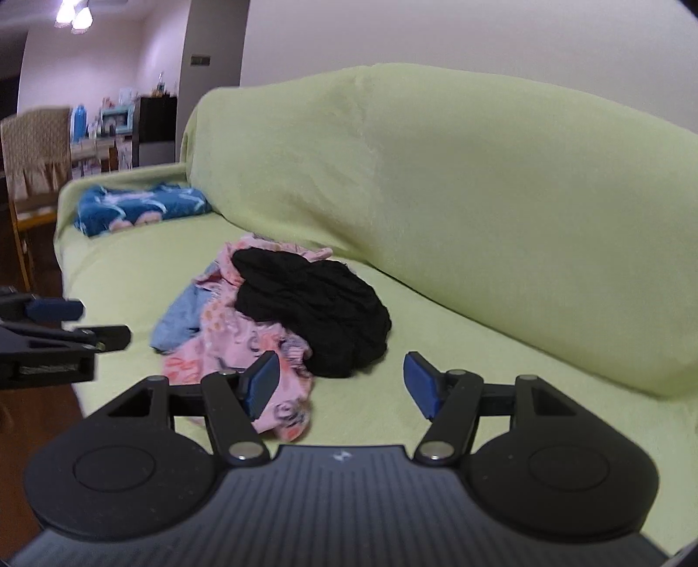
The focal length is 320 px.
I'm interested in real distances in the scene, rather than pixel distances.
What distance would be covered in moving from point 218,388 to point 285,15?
139.0 cm

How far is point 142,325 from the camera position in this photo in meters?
0.451

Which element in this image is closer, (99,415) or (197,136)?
(99,415)

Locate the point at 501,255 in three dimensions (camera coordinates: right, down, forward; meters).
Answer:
(0.264, -0.040, 0.490)

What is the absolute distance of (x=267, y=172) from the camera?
0.830 m

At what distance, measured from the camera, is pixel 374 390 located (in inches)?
13.94

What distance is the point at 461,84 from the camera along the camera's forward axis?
0.449m

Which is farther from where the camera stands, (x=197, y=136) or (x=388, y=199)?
(x=197, y=136)

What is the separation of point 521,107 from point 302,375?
498mm

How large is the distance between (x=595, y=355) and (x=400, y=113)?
547mm

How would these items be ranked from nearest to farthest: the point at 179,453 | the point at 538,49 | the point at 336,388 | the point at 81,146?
the point at 179,453, the point at 336,388, the point at 538,49, the point at 81,146

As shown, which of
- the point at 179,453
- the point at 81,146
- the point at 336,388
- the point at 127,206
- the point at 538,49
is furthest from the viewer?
the point at 81,146

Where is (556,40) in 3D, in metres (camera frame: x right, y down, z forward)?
(0.503, -0.557, 0.471)

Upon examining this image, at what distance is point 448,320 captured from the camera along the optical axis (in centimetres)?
49.8

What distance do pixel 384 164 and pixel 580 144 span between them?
364mm

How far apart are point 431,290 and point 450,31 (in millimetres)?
673

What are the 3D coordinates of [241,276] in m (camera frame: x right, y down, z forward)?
(-0.133, -0.005, 0.423)

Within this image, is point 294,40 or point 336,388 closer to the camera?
point 336,388

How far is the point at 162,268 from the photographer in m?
0.653

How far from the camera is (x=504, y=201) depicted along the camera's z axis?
46.0 centimetres

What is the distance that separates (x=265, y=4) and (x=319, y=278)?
53.48 inches

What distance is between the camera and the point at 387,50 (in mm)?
756

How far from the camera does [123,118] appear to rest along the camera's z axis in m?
2.376
